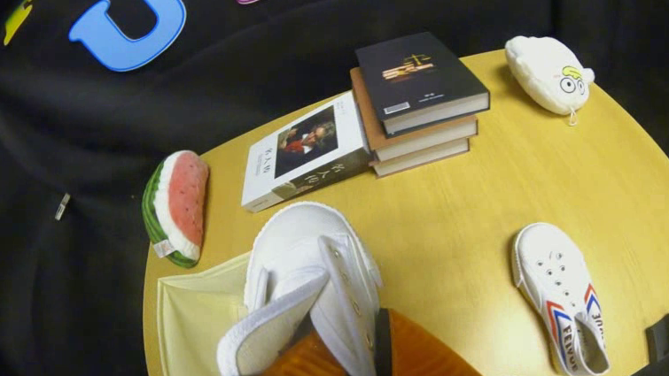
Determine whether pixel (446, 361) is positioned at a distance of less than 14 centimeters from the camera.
yes

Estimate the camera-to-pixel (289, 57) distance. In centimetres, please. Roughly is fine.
About 64 centimeters from the camera.

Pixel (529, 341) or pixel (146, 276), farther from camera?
The more distant is pixel (146, 276).

